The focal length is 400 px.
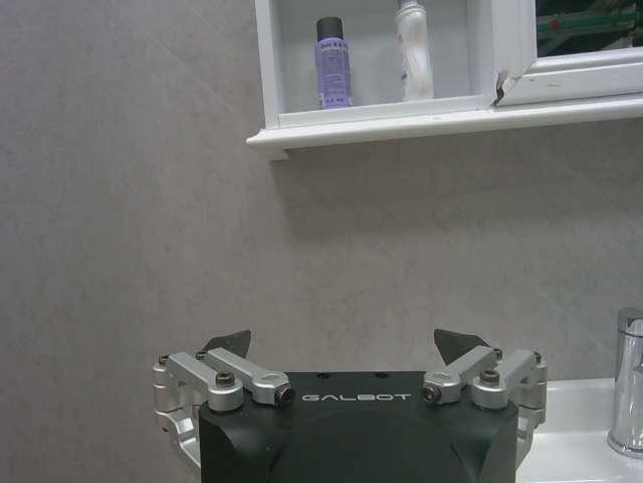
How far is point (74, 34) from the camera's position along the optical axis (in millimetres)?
614

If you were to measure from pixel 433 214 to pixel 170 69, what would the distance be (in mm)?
458

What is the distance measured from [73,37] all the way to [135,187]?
250 millimetres

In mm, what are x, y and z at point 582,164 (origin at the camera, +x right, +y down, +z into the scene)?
(373, -118, 567)

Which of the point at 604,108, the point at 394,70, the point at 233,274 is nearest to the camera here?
the point at 604,108

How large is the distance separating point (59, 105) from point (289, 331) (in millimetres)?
512

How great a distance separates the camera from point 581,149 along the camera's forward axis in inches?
22.24

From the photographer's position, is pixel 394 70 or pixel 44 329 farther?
pixel 44 329

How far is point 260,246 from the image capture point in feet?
2.026

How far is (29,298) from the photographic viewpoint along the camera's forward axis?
657 millimetres

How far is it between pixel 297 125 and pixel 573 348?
51.9cm

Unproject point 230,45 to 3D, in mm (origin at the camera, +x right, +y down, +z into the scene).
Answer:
(-140, -303, 597)

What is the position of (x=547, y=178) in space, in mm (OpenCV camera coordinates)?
(324, -98, 572)

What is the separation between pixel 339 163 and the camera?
0.594m

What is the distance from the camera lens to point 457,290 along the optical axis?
595 mm

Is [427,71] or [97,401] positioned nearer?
[427,71]

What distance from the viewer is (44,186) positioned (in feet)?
2.098

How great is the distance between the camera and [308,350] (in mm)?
625

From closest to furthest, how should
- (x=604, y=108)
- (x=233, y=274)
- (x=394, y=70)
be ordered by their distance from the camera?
(x=604, y=108) → (x=394, y=70) → (x=233, y=274)

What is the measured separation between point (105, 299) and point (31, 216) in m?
0.182

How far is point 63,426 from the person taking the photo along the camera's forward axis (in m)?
0.671

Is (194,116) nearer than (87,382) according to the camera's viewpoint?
Yes

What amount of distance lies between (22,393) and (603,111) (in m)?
0.953
